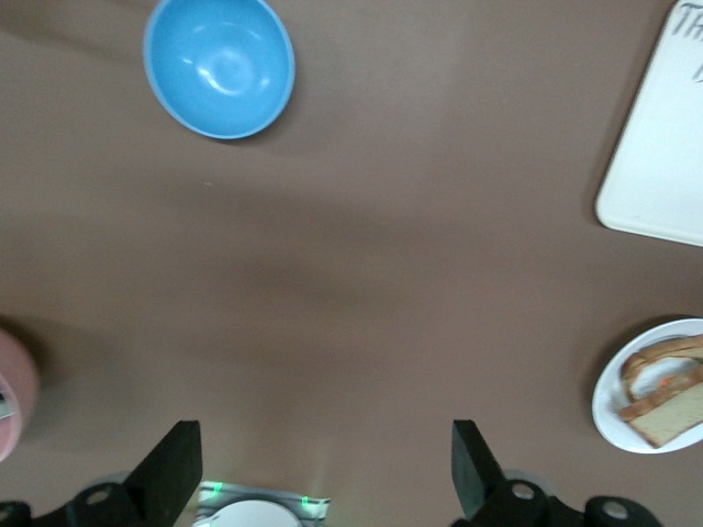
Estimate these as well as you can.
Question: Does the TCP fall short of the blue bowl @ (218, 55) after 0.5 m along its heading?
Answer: No.

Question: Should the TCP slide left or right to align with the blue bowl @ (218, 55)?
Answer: For the blue bowl @ (218, 55), it's left.

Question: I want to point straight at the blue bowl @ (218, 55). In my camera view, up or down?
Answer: Needs to go up.

